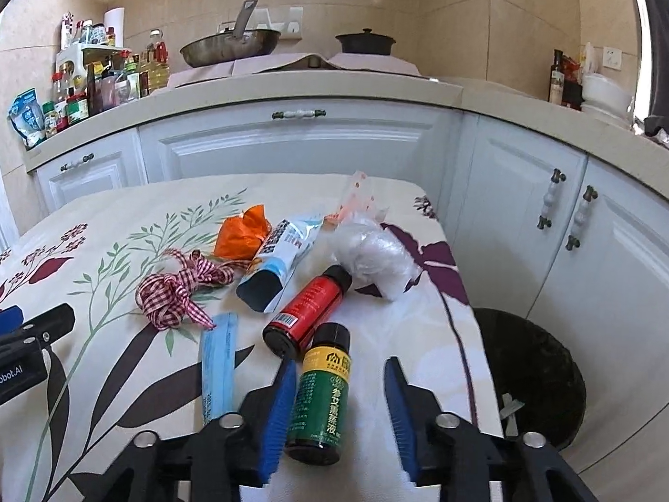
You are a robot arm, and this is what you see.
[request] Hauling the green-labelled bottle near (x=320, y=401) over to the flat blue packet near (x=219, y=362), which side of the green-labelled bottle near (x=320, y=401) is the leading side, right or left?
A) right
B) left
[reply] B
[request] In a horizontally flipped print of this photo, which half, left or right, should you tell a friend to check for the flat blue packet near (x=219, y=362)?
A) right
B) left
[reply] A
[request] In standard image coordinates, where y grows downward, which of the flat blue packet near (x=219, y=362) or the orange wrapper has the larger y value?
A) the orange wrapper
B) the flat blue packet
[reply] B
